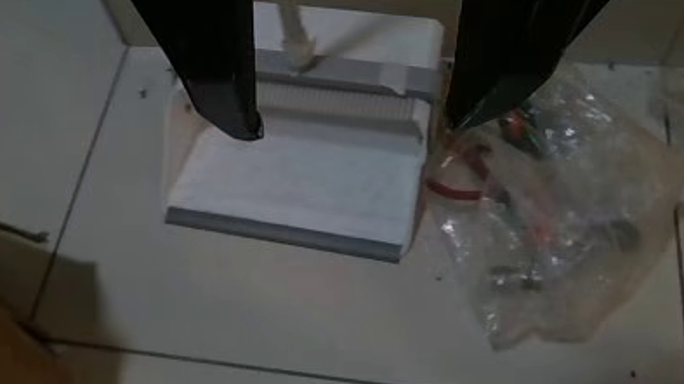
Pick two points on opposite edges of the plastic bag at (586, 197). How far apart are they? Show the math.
Real size: about 19.5 cm
Edge pixels: (459, 272), (669, 149)
Apparent size = sqrt((669 - 459)^2 + (272 - 149)^2) = 243 px
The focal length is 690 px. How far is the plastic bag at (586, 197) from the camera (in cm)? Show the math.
Depth = focal length * real size / apparent size = 690 * 19.5 / 243 = 55.4 cm
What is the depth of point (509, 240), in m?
0.573
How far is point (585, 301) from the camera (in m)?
0.564
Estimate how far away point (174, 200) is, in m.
0.665
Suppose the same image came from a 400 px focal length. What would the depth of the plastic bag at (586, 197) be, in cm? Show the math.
Depth = focal length * real size / apparent size = 400 * 19.5 / 243 = 32.1 cm
